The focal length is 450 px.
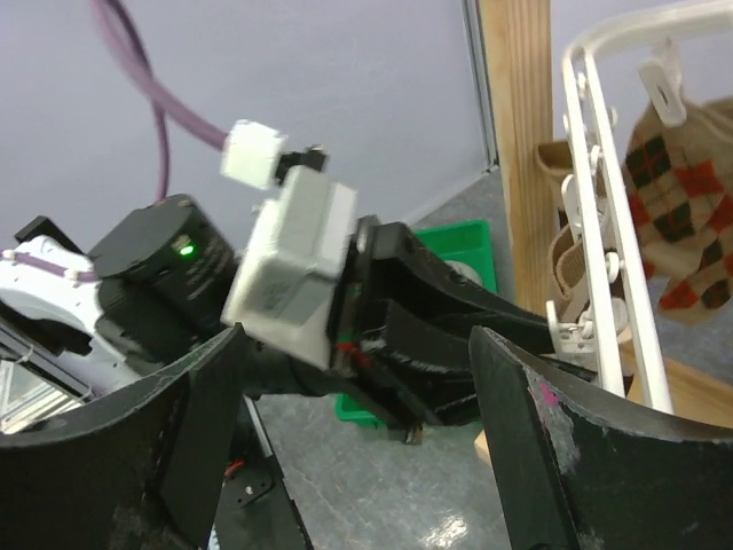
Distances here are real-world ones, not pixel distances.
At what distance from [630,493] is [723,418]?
620 millimetres

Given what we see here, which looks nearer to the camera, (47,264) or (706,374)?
(47,264)

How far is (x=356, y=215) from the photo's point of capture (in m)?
0.985

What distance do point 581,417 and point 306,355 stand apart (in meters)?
0.112

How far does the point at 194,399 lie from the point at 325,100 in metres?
0.793

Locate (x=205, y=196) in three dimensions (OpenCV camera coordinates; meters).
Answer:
(-0.284, -0.143, 0.801)

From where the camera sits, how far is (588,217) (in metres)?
0.185

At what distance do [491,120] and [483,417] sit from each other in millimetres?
959

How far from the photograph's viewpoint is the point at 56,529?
6.0 centimetres

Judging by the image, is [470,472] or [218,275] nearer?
[218,275]

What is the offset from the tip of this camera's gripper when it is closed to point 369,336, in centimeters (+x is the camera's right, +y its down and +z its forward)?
(0.4, 0.2, 2.0)

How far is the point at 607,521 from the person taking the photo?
6.8 centimetres

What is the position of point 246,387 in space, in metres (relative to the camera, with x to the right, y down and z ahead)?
(-0.063, 0.060, 0.240)

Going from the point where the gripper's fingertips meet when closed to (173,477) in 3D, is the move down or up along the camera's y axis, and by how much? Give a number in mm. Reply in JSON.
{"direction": "down", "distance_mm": 20}

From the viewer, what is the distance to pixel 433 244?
33.98 inches

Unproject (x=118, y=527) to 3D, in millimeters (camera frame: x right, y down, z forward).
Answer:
(-40, 41, 72)

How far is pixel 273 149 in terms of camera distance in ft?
0.513

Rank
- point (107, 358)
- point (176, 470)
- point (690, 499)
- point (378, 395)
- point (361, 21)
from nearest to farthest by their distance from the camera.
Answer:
point (690, 499), point (176, 470), point (378, 395), point (107, 358), point (361, 21)

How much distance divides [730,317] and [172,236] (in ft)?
2.394

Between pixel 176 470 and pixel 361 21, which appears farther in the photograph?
pixel 361 21

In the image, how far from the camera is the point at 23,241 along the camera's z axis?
404mm

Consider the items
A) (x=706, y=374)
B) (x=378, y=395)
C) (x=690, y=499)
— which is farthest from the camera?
(x=706, y=374)

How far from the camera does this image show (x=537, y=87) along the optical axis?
0.923ft

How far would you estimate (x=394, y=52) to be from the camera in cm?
81.9

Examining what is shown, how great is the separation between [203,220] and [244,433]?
600 millimetres

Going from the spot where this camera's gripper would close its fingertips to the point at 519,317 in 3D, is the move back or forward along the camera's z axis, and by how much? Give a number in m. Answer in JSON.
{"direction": "forward", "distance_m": 0.063}

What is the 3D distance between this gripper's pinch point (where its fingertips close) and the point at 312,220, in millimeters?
42
